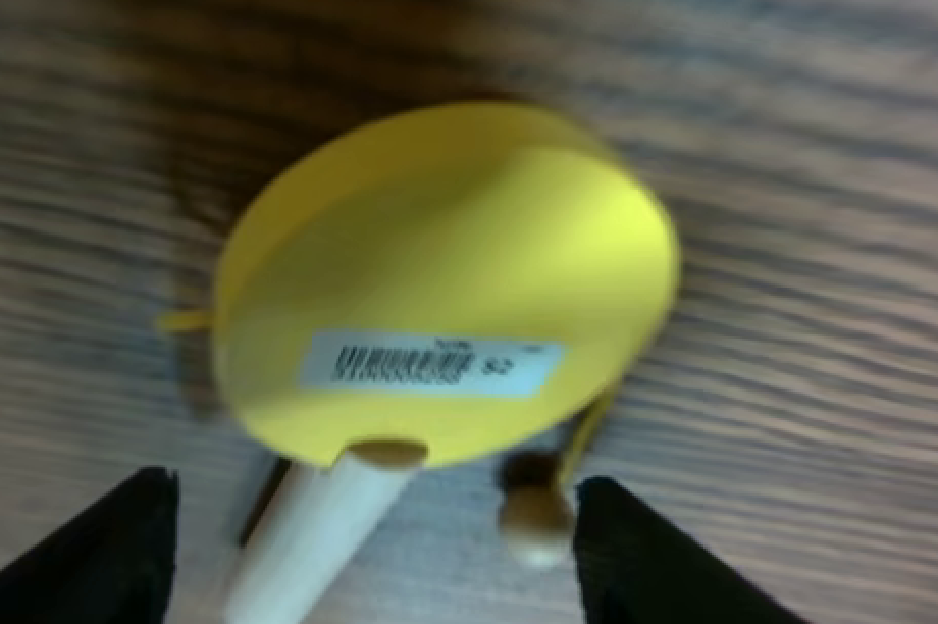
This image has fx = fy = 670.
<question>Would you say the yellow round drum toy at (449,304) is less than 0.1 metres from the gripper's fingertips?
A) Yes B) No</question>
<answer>A)</answer>
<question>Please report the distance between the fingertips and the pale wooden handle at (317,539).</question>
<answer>1.0 centimetres.</answer>
